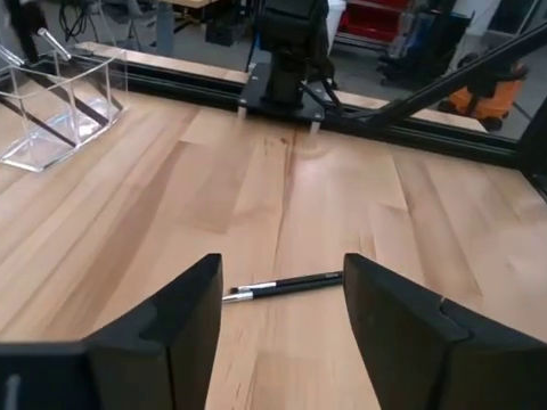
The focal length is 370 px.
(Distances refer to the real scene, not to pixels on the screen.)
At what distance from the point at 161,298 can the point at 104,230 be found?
0.265m

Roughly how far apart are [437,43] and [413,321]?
377.4 cm

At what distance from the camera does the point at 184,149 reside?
0.439 metres

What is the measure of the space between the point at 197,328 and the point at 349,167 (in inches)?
16.58

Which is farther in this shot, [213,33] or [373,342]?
[213,33]

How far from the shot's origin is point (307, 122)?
0.542 meters

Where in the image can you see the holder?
[52, 101]

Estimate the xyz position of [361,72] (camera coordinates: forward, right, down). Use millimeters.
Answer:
(3459, 809, -1224)

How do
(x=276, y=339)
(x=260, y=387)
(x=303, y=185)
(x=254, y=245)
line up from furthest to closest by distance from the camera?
(x=303, y=185) → (x=254, y=245) → (x=276, y=339) → (x=260, y=387)

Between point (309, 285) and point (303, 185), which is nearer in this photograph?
point (309, 285)

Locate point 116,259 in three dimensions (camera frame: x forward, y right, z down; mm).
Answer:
(287, -126, 43)

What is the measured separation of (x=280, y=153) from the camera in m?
0.474

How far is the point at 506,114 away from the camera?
9.868 ft

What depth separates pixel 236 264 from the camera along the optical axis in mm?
308

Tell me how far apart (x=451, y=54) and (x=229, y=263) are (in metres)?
3.703

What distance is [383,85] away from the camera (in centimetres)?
321.5

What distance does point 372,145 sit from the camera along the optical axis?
1.774ft

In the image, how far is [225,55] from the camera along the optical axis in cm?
210.5
